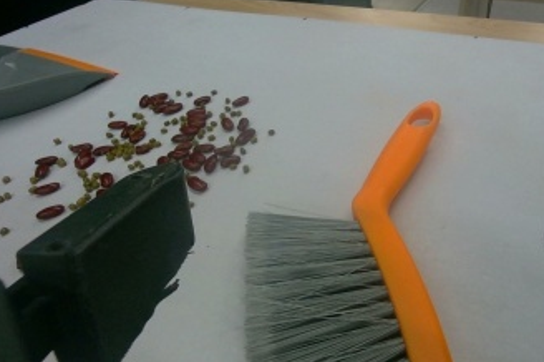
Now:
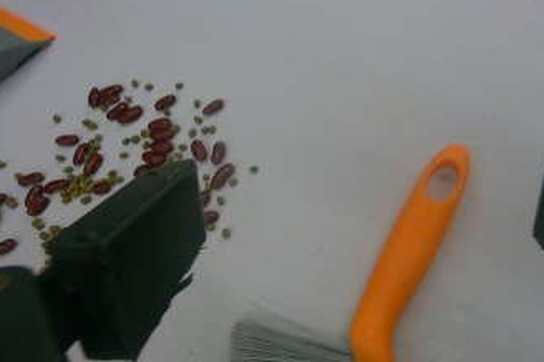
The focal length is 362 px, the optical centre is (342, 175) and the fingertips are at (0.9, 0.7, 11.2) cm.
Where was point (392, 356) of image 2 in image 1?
[392, 220]
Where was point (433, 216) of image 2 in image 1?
[416, 134]
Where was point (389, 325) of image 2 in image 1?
[387, 201]
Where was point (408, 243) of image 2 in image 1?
[398, 150]
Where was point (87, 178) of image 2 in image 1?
[130, 145]
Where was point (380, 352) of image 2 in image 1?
[381, 211]
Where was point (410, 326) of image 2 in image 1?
[403, 212]
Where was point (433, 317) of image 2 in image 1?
[423, 206]
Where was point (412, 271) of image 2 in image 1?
[402, 167]
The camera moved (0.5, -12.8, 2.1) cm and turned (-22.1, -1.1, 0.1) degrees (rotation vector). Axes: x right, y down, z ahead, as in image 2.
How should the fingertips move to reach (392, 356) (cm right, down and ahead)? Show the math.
Match in image 1: (392, 220)
Lens distortion: small
Corrected for the turn = (392, 220) rotated by (22.1, 1.1, -0.1) degrees = (401, 78)
Parallax in y = 78 - 356 = -278 px
Pixels from centre = 78 - 175 = -97 px
Depth = (focal length * move down - pixels from centre * move ahead) / parallax = (362 * (-12.8) - (-97) * 2.1) / (-278) = (-4633.6 - (-203.7)) / (-278) = -4429.9 / (-278) = 15.9 cm
Right of the camera = (x - centre x) * depth / focal length = (392 - 342) * 15.9 / 362 = 2.2 cm
Down from the camera = (y - centre y) * depth / focal length = (356 - 175) * 15.9 / 362 = 8.0 cm
From the fingertips = (right, down, depth) - fingertips = (2.2, 8.0, 15.9) - (0.9, 0.7, 11.2) = (1.3, 7.3, 4.7) cm
Between the fingers? no
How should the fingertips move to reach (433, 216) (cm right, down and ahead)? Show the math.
Match in image 1: (416, 134)
Lens distortion: small
Corrected for the turn = (416, 134) rotated by (22.1, 1.1, -0.1) degrees = (433, -23)
Parallax in y = -23 - 216 = -239 px
Pixels from centre = -23 - 175 = -198 px
Depth = (focal length * move down - pixels from centre * move ahead) / parallax = (362 * (-12.8) - (-198) * 2.1) / (-239) = (-4633.6 - (-415.8)) / (-239) = -4217.8 / (-239) = 17.6 cm
Right of the camera = (x - centre x) * depth / focal length = (433 - 342) * 17.6 / 362 = 4.4 cm
Down from the camera = (y - centre y) * depth / focal length = (216 - 175) * 17.6 / 362 = 2.0 cm
From the fingertips = (right, down, depth) - fingertips = (4.4, 2.0, 17.6) - (0.9, 0.7, 11.2) = (3.5, 1.3, 6.4) cm
Between the fingers? no
